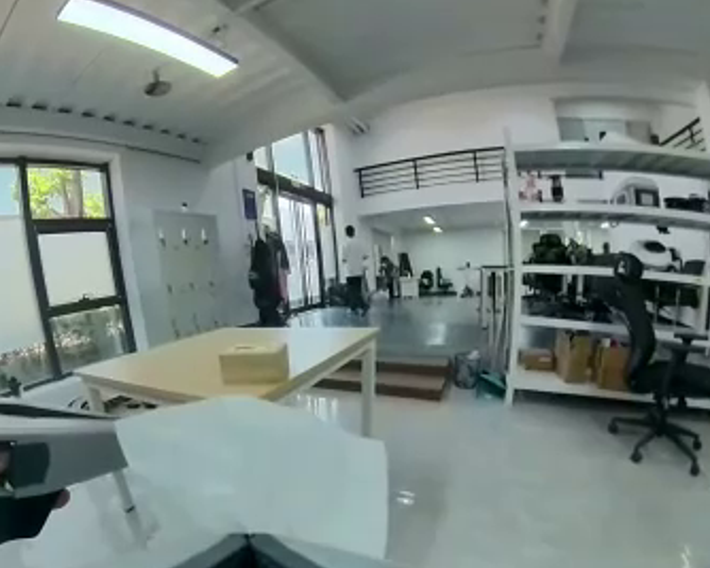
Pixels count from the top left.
Measured from the camera, the farther of the box @ column 256, row 362 and the spot at column 285, row 179 is the spot at column 285, row 179.
The distance between the lens and the spot at column 485, row 124 is 5.16 metres.
From the lens, the spot at column 220, row 171 is about 4.11 metres away.
The z-distance from the camera to the spot at column 237, row 271 is 4.23 metres.
Between the spot at column 330, row 254 and the spot at column 515, row 241, the object deeper in the scene is the spot at column 330, row 254.
The spot at column 47, row 388 sits 1.79 metres from the camera.
